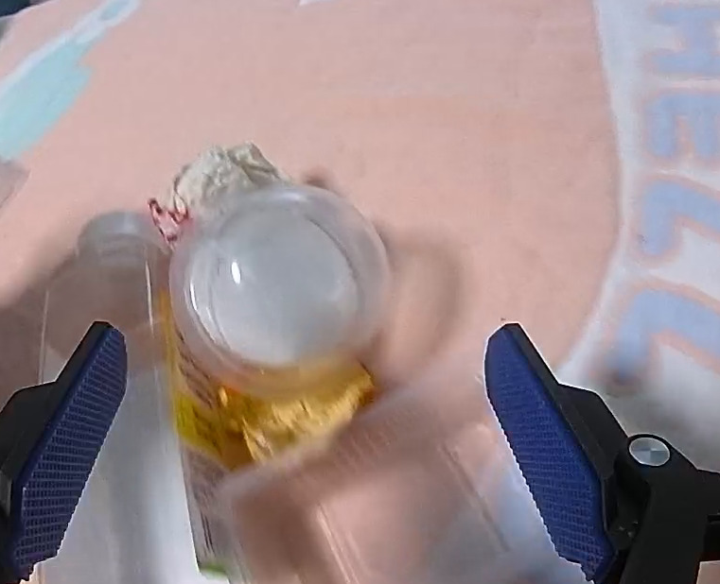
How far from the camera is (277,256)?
16.3 centimetres

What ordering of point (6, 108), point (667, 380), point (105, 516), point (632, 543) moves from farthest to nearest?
point (6, 108) → point (105, 516) → point (667, 380) → point (632, 543)

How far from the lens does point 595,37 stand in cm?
24.4

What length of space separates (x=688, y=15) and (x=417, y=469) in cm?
24.0

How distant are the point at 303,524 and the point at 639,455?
4.67 inches

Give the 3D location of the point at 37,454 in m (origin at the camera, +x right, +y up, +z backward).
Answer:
(-0.047, -0.027, -0.076)

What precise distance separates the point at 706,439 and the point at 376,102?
207 millimetres

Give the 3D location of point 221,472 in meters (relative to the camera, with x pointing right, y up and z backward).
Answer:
(-0.038, -0.053, -0.160)

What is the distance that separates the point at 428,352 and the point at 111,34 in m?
0.425

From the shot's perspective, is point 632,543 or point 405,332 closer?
point 632,543

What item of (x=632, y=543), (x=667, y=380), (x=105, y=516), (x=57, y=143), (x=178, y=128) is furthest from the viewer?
(x=57, y=143)

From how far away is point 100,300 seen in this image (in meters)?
0.193

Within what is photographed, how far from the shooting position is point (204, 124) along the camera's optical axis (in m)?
0.307

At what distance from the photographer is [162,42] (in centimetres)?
39.1

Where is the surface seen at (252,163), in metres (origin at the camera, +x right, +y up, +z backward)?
(-0.040, 0.048, -0.212)

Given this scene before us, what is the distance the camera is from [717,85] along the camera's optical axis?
8.02 inches

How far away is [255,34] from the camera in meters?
0.347

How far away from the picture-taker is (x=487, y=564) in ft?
0.486

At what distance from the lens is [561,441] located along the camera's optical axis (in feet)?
0.287

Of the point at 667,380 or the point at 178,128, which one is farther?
the point at 178,128

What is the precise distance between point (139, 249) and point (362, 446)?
103 mm

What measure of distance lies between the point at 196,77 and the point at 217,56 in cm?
2.2

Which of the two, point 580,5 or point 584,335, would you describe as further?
point 580,5
